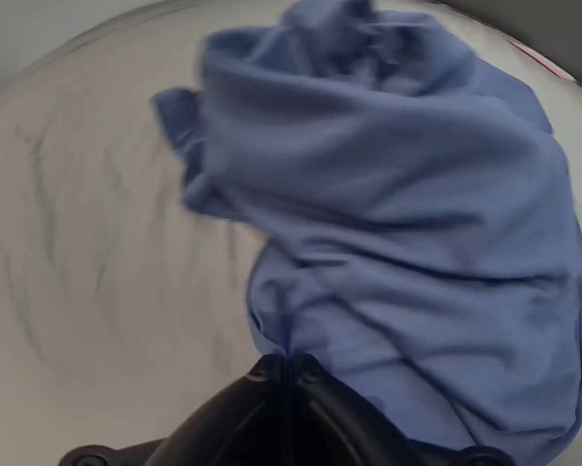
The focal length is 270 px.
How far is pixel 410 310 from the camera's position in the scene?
10.7cm

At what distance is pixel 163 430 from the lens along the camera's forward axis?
9.5 centimetres

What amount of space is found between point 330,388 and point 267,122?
0.102 meters

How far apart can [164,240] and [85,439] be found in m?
0.123

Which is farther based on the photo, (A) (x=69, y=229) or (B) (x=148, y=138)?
(B) (x=148, y=138)

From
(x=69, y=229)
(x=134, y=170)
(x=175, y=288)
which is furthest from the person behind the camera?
(x=134, y=170)

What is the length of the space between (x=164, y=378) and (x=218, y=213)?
9.5cm

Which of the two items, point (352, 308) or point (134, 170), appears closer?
point (352, 308)

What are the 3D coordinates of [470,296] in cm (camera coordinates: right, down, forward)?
(7.8, 2.7, 10.1)

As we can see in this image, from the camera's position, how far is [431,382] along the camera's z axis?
0.313 ft

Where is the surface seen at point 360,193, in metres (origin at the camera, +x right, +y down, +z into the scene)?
(0.029, -0.016, 0.109)

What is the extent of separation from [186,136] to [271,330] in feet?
0.499

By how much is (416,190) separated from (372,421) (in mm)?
89

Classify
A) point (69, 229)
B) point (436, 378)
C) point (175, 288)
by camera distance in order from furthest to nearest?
point (69, 229) > point (175, 288) > point (436, 378)

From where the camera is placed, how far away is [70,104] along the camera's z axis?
286 mm

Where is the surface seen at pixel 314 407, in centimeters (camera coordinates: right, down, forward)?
(0.7, 5.2, 7.1)

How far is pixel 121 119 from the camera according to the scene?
0.233 meters

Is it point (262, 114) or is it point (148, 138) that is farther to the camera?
point (148, 138)

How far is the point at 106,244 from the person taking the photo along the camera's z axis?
0.149 m

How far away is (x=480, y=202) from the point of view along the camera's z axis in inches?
3.98

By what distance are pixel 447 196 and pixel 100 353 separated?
18.5 centimetres

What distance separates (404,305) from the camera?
108 mm

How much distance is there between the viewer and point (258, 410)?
0.225ft
